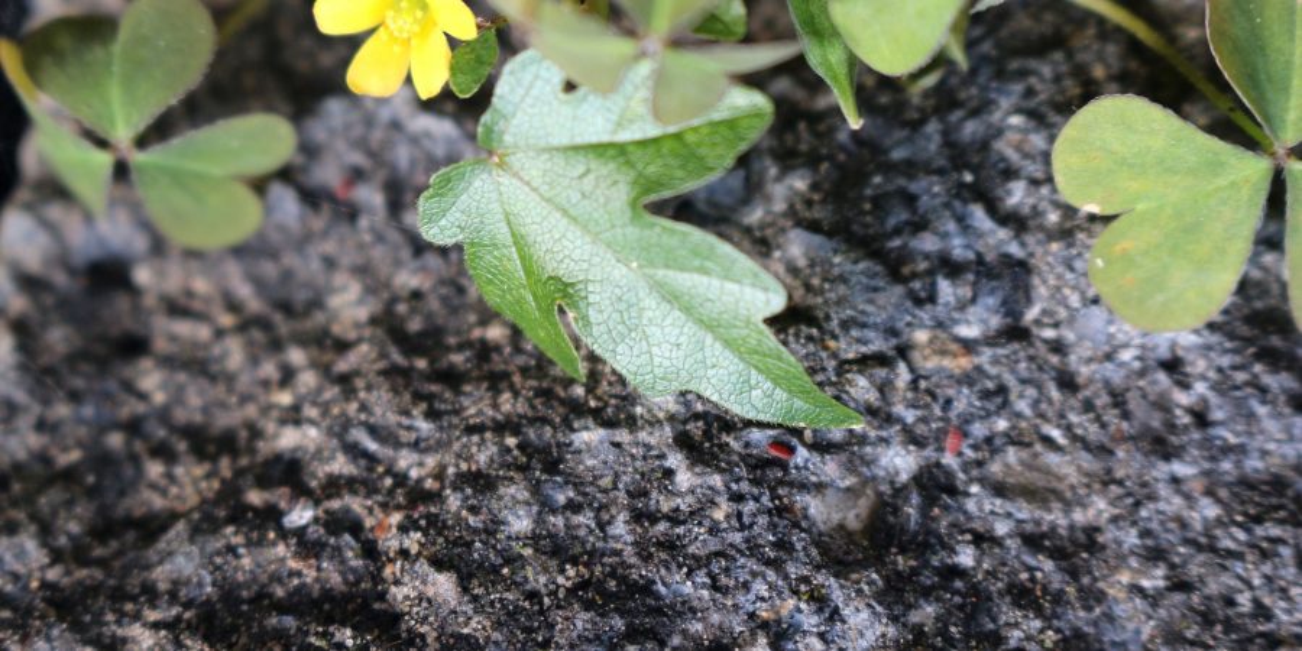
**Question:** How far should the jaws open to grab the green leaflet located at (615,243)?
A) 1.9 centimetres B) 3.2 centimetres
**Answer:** A

